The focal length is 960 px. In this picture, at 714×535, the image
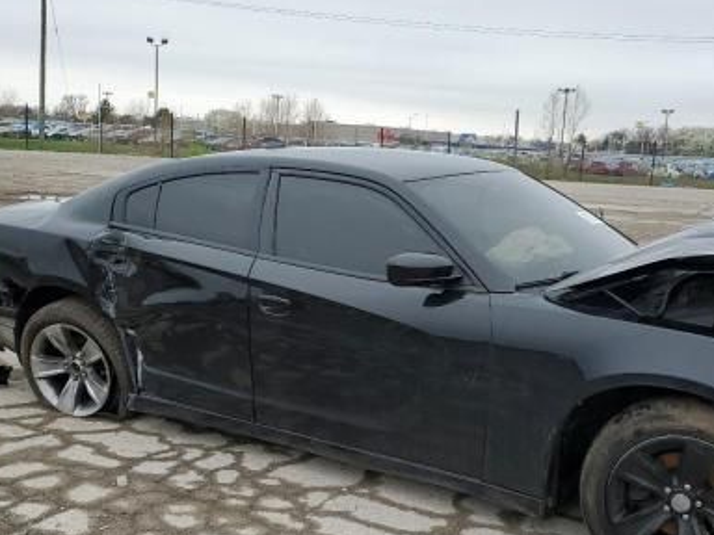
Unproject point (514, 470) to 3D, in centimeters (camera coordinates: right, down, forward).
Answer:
(62, 80, 371)

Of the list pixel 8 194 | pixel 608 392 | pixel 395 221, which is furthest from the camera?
pixel 8 194

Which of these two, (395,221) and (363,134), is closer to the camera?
(395,221)

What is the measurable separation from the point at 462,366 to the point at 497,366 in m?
0.15

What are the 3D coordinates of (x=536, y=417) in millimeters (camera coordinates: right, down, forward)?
(691, 576, 3631)

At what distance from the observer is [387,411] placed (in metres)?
4.02

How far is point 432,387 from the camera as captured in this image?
3881 mm

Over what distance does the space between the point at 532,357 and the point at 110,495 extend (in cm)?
197

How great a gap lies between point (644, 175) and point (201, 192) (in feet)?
135

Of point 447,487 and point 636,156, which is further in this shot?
point 636,156

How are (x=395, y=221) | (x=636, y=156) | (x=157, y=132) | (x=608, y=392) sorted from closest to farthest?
(x=608, y=392) < (x=395, y=221) < (x=636, y=156) < (x=157, y=132)

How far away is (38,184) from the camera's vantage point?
806 inches

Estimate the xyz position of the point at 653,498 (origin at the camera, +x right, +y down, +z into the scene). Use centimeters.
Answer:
(111, 86, 347)

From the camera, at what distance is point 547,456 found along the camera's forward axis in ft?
11.9

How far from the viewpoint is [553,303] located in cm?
373

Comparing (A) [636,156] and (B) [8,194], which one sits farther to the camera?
(A) [636,156]

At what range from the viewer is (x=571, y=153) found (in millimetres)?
47328

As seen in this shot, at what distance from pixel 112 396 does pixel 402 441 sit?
1937 millimetres

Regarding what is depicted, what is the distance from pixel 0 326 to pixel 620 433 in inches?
144

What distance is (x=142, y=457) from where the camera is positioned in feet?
15.4

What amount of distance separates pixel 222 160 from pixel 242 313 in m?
0.86

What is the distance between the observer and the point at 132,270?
492cm

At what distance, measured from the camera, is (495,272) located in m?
3.93
